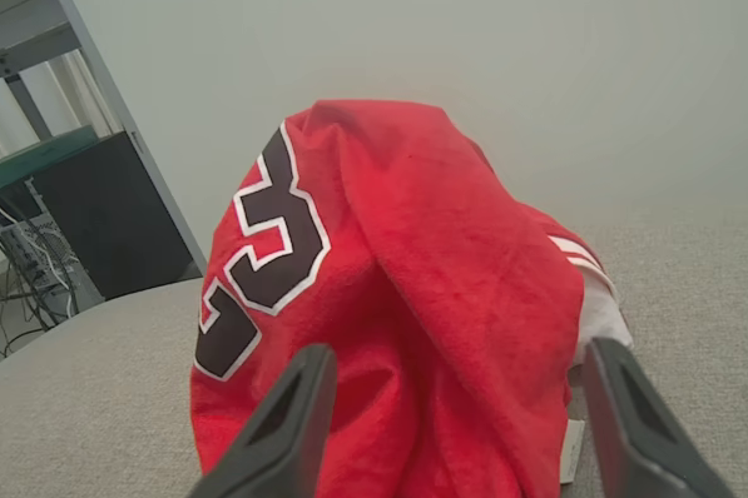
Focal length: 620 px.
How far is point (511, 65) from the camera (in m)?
0.74
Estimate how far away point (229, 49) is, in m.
0.83
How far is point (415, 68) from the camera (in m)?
0.78
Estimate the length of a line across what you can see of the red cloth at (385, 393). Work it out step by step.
Real size ≈ 14.6 cm
Edges: (193, 370), (565, 415)
Size in the image = √((565 - 193)² + (415 - 370)²) = 375 px
